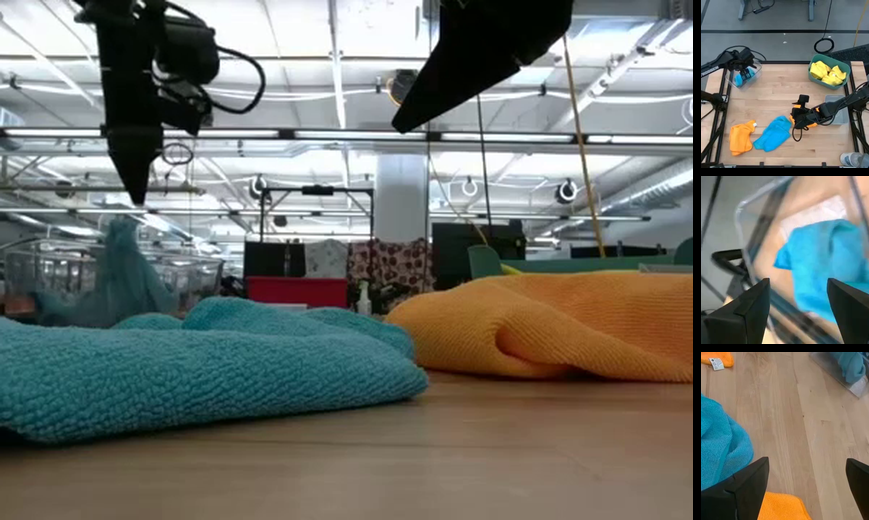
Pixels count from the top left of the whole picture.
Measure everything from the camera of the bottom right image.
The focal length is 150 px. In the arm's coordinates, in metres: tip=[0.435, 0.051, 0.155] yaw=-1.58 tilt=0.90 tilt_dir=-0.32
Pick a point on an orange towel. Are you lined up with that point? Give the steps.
Orange towel: at (780, 508)
Going straight down, the gripper lands at: (764, 491)
Offset right in the picture ≈ 0.023 m
Offset up in the picture ≈ -0.024 m
Picture right, in the arm's axes = (cos(yaw), sin(yaw)) = (cos(-1.58), sin(-1.58)) = (-0.009, -1.000)
Picture up, in the arm's axes = (-sin(yaw), cos(yaw)) = (1.000, -0.009)
Move = offset right * picture right + offset up * picture up = 0.023 * (-0.009, -1.000) + (-0.024) * (1.000, -0.009) = (-0.024, -0.023) m
Goal = tip + move = (0.435, 0.051) + (-0.024, -0.023) = (0.411, 0.028) m
Length of the move = sqrt((-0.024)^2 + (-0.023)^2) = 0.033 m
Lined up (within 0.02 m)? 0.033 >= 0.02, so no
